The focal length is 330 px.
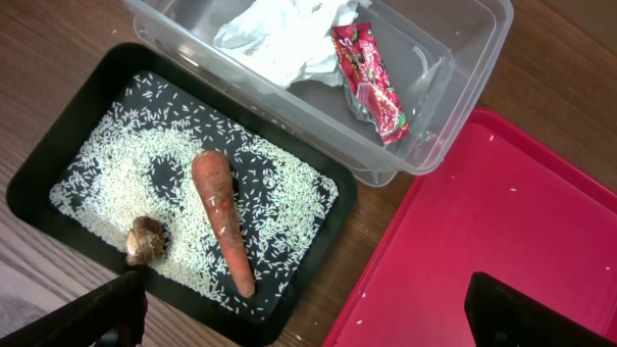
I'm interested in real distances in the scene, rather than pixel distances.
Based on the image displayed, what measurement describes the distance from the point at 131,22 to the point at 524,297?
408mm

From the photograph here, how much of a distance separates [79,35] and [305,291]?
13.96 inches

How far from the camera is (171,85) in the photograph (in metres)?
0.34

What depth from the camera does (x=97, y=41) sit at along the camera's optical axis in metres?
0.34

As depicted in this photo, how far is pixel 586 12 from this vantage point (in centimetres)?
42.1

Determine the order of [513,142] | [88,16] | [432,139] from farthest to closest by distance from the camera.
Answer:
[513,142], [88,16], [432,139]

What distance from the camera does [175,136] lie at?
13.32 inches

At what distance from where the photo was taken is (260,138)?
35.0 cm

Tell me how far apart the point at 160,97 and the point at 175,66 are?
1.73 inches

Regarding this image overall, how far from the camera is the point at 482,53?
29.5 centimetres

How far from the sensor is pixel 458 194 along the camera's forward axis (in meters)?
0.37

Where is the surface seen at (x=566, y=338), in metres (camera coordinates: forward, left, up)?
(0.060, -0.047, -0.030)

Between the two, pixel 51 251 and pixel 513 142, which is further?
pixel 513 142

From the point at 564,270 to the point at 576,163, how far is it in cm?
12.9

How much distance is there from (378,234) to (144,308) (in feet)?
0.96

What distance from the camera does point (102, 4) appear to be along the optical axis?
34.6 cm

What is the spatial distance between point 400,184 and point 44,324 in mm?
340

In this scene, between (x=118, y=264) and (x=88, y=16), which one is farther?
(x=88, y=16)

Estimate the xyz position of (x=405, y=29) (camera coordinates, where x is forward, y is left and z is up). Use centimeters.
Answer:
(37.8, -11.1, 16.6)

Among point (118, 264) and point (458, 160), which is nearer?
point (118, 264)

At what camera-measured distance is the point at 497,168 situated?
37.9 centimetres

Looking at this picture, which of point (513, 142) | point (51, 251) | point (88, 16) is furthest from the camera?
point (513, 142)

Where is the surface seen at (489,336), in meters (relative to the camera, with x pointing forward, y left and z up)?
(0.084, -0.046, -0.042)
